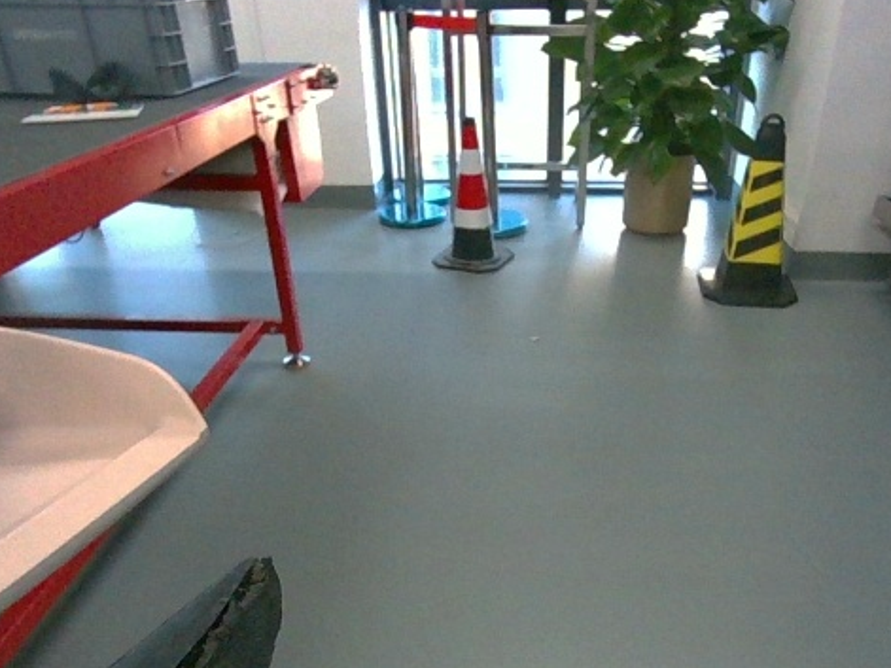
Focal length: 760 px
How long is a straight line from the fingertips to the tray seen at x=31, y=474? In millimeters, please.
274 mm
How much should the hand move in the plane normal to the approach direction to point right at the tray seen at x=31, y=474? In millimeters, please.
left by 200 mm, down by 96 mm
